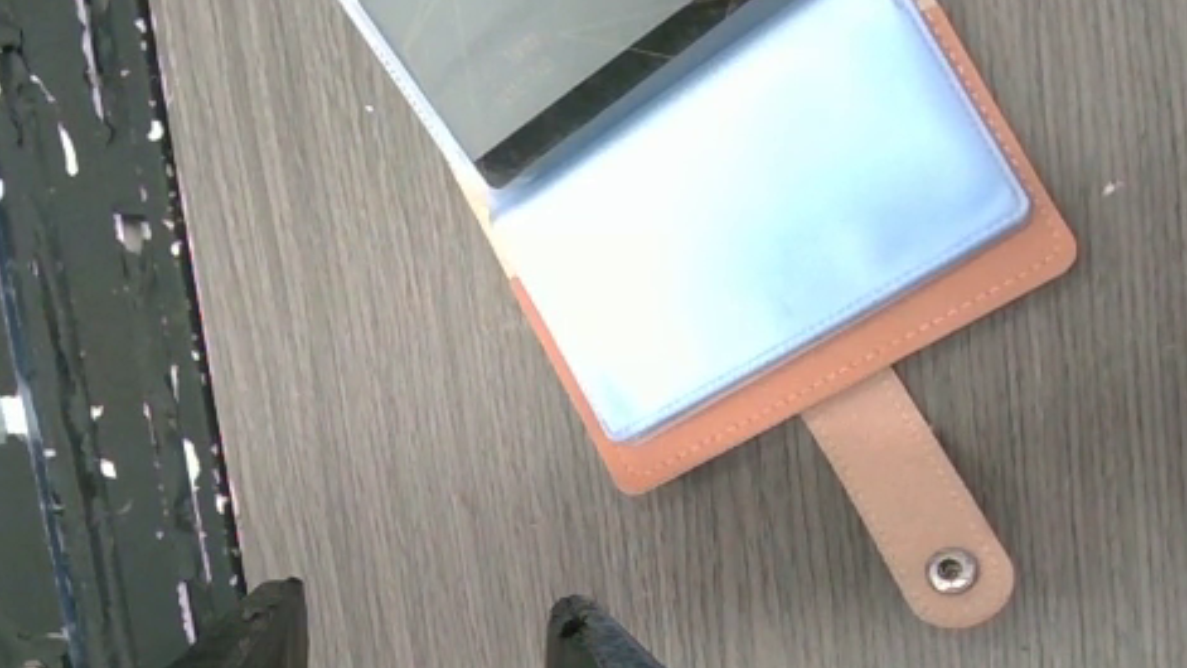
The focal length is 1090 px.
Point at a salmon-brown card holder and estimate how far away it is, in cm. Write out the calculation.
Position in the image: (659, 31)
Endpoints: (531, 325), (976, 72)
Size in the image = √((976 − 531)² + (325 − 72)²) = 512 px
Real size ≈ 10.2 cm
Distance = focal length × real size ÷ size in the image = 1090 × 10.2 ÷ 512 = 21.7 cm
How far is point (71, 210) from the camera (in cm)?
30.3
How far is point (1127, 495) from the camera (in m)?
0.22
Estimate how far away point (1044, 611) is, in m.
0.23
